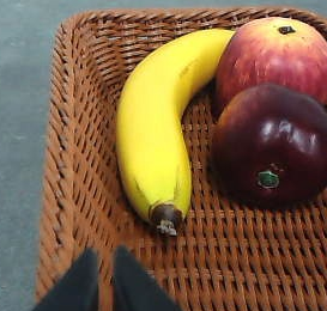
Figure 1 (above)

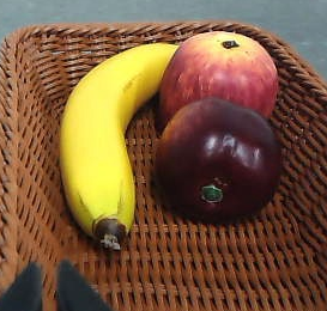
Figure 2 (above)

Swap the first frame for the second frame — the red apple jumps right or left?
Left
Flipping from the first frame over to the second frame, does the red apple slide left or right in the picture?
Left
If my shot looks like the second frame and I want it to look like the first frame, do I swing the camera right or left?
Left
